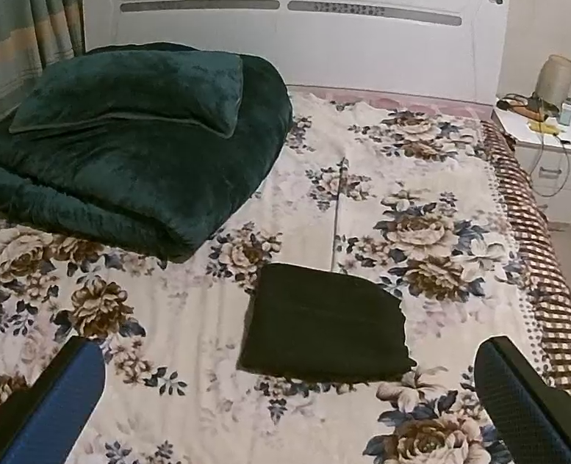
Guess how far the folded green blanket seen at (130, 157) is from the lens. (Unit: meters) about 1.047 meters
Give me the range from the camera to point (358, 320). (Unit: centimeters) about 89.3 centimeters
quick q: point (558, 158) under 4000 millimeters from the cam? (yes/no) yes
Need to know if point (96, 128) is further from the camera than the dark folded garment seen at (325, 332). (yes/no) yes
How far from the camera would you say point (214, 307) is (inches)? about 36.6 inches
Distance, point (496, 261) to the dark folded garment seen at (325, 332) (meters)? about 0.477 meters
